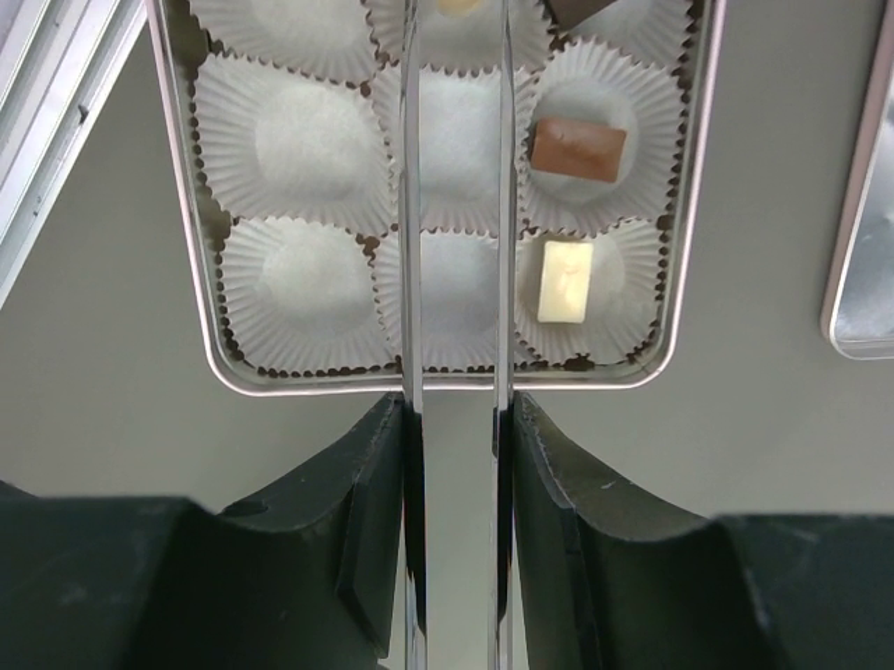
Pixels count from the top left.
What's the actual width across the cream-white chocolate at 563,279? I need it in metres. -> 0.021
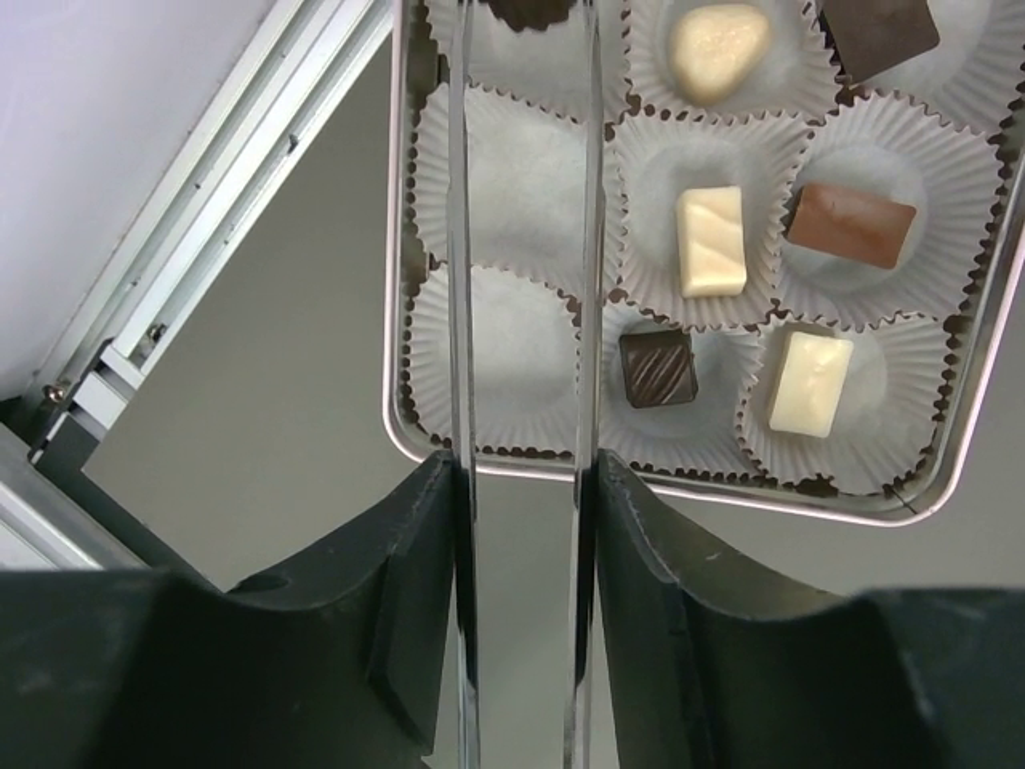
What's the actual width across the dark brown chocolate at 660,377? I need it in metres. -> 0.025
